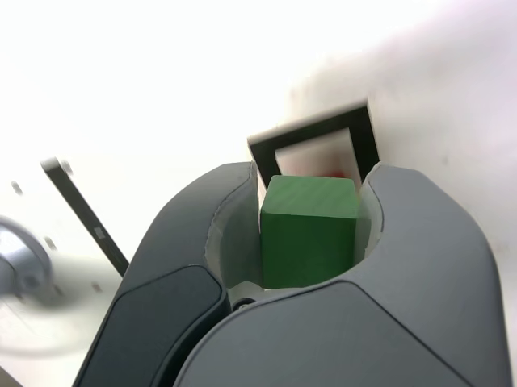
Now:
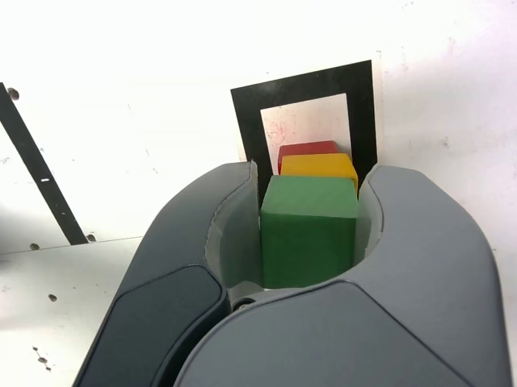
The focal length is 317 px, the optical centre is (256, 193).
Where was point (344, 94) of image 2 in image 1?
[347, 128]
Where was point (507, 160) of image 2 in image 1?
[506, 167]
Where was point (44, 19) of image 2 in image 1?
[84, 104]
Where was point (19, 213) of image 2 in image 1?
[79, 259]
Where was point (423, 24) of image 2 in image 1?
[410, 64]
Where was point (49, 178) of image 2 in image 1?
[101, 229]
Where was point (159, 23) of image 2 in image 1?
[179, 94]
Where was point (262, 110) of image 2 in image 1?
[275, 150]
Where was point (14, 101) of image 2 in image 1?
[66, 170]
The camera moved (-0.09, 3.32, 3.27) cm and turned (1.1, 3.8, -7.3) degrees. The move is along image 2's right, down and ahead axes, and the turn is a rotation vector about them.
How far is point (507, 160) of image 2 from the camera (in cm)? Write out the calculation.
In image 1: (506, 167)
Lens distortion: small
Corrected for the turn = (506, 167) rotated by (-1.1, -3.8, 7.3) degrees = (474, 203)
Disparity in y = 203 - 160 = 43 px
Pixels from centre = 203 - 193 = 10 px
Depth = (focal length · move down - pixels from centre · move ahead) / disparity = (317 · 3.32 - 10 · 3.27) / 43 = (1052.44 - 32.7) / 43 = 1019.74 / 43 = 23.7 cm
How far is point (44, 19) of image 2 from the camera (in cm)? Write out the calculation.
In image 1: (84, 104)
Lens distortion: small
Corrected for the turn = (84, 104) rotated by (-1.1, -3.8, 7.3) degrees = (70, 84)
Disparity in y = 84 - 19 = 65 px
Pixels from centre = 84 - 193 = -109 px
Depth = (focal length · move down - pixels from centre · move ahead) / disparity = (317 · 3.32 - (-109) · 3.27) / 65 = (1052.44 - (-356.43)) / 65 = 1408.87 / 65 = 21.7 cm
